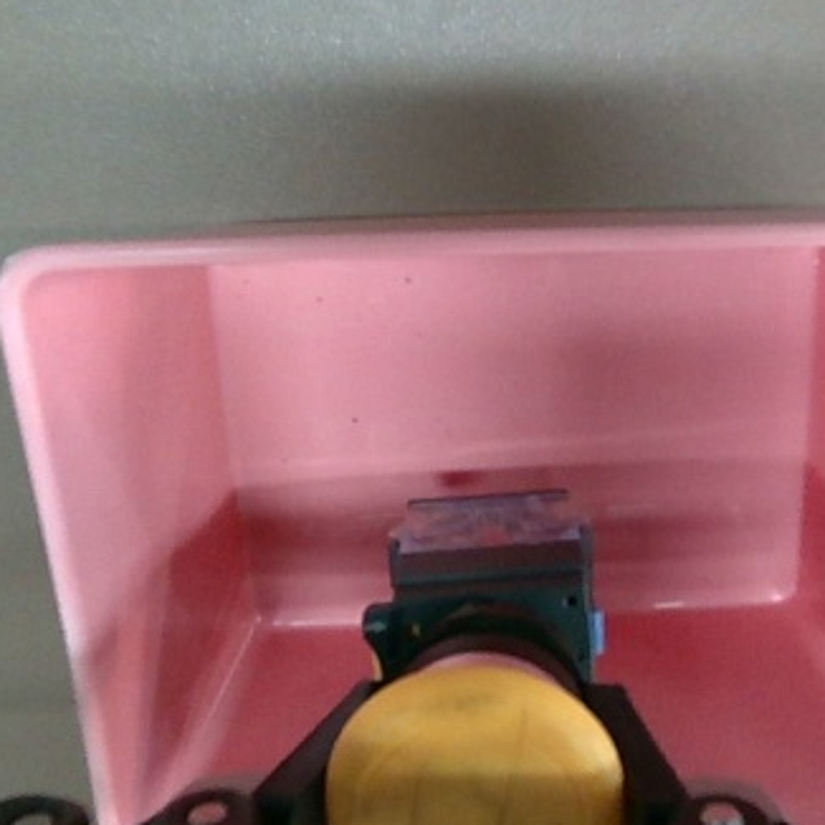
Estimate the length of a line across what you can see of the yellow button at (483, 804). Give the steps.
Actual span ≈ 3.7 cm
Edge pixels: (327, 804), (621, 804)
Apparent span = 621 - 327 = 294 px
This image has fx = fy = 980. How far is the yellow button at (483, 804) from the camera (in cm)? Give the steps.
Distance from the camera = focal length * actual span / apparent span = 980 * 3.7 / 294 = 12.3 cm
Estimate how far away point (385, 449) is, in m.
0.217
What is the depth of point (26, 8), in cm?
18.7
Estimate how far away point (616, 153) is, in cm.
20.4
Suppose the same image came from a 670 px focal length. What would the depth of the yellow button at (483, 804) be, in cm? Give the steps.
Distance from the camera = focal length * actual span / apparent span = 670 * 3.7 / 294 = 8.4 cm
